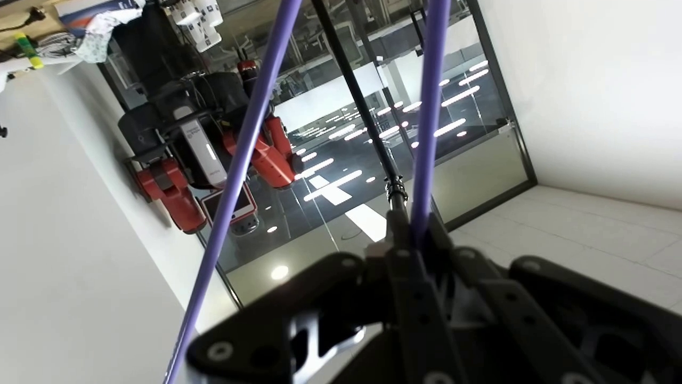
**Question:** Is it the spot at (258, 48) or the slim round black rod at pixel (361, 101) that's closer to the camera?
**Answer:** the slim round black rod at pixel (361, 101)

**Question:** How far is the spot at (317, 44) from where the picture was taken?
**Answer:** 4.25 m

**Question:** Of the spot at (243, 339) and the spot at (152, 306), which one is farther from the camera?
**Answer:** the spot at (152, 306)

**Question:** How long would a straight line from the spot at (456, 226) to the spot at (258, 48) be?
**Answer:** 2.84 m

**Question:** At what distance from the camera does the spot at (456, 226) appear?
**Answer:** 3.34 m

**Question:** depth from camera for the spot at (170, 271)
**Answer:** 2.00 m

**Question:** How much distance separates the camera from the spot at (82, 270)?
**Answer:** 1.72 m

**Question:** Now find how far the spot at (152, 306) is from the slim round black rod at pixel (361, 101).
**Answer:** 1.62 m

